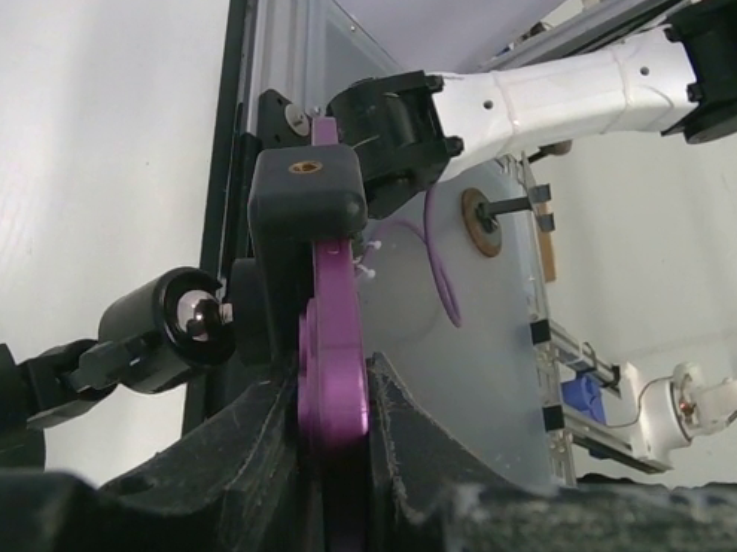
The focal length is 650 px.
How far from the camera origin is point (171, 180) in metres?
0.441

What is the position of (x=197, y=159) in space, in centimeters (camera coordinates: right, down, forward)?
(-12.4, -8.4, 46.7)

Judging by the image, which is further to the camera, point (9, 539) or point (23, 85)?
point (23, 85)

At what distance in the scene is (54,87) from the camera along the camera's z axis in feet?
1.272

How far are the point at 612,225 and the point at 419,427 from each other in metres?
2.725

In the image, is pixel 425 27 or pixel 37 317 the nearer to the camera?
pixel 37 317

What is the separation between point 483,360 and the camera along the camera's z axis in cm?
73.6

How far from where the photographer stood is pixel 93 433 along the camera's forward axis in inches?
13.28

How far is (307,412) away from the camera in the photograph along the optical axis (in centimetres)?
10.4

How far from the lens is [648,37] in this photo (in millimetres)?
462

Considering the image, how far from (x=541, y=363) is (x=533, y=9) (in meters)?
0.446

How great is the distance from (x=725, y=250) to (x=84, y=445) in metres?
2.505

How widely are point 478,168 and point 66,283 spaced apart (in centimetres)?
63.8

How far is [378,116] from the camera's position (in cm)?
42.7

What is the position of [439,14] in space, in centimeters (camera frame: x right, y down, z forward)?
(8.3, -30.6, 76.2)

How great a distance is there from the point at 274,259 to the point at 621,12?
2.251ft

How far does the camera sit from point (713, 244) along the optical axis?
94.15 inches

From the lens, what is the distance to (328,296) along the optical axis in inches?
4.63

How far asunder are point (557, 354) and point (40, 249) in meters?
0.723

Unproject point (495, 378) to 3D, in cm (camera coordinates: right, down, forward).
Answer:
(14.6, 11.9, 74.7)

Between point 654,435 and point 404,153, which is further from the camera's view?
point 654,435

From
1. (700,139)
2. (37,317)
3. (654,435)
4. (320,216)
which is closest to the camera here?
(320,216)

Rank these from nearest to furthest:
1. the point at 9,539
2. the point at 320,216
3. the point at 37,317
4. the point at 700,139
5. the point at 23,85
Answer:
the point at 9,539 → the point at 320,216 → the point at 37,317 → the point at 23,85 → the point at 700,139
